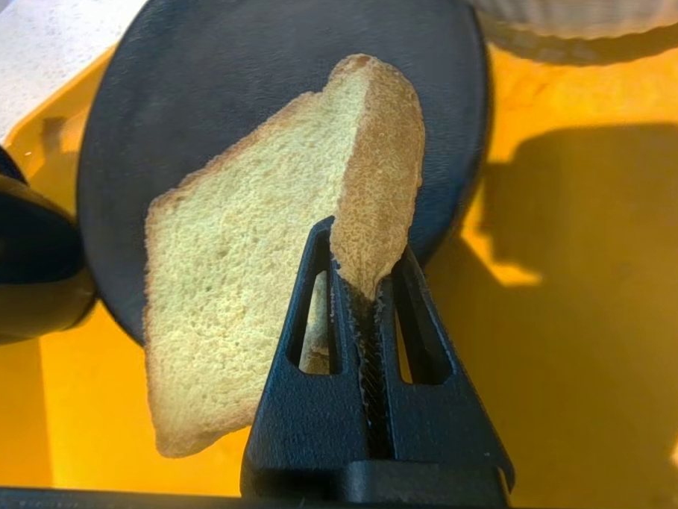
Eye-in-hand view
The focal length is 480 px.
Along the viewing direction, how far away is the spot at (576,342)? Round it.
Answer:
around 15 centimeters
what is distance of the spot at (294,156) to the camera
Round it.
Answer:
around 15 centimeters
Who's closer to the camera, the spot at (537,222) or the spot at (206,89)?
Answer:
the spot at (537,222)
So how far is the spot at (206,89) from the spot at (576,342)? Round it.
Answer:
around 18 centimeters
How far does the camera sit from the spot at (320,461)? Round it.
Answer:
around 7 centimeters
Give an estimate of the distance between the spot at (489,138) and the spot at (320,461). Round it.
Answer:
around 14 centimeters
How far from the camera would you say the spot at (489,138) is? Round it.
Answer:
around 17 centimeters
